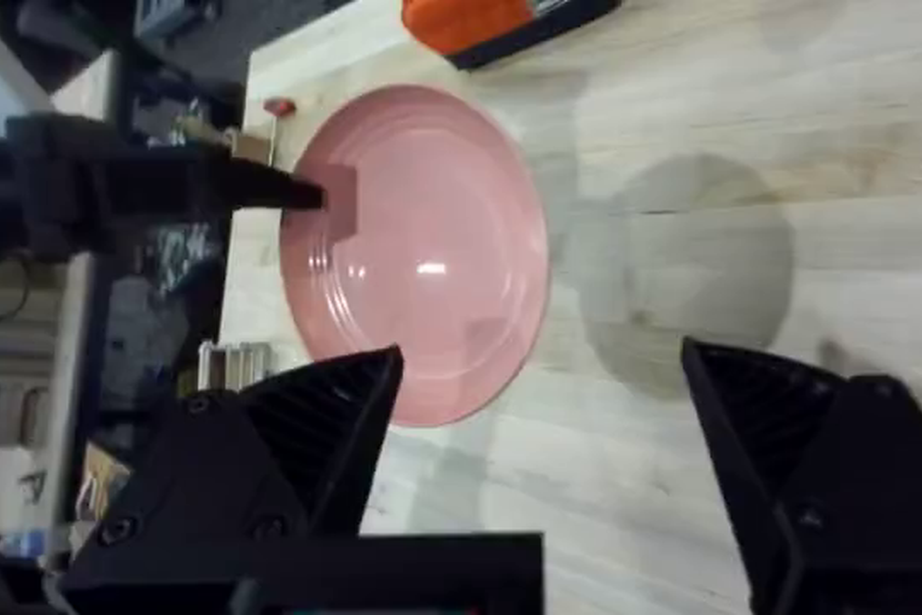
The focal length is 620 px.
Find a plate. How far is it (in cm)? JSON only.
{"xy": [414, 262], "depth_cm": 33.8}
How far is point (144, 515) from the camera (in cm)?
12.4
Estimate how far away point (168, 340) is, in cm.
343.5
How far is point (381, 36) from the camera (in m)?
0.793
